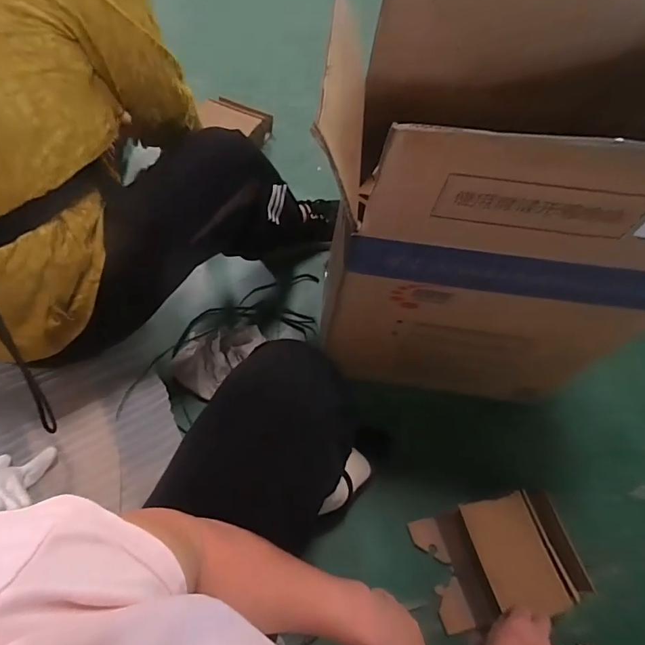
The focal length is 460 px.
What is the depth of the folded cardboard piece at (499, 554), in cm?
68.1
